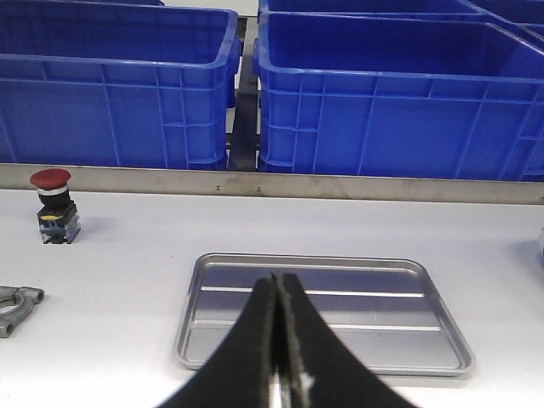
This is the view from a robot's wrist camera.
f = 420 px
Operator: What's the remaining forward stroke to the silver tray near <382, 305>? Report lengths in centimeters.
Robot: 23.5 cm.
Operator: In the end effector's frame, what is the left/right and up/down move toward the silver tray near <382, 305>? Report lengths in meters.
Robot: Right 0.102 m and down 0.165 m.
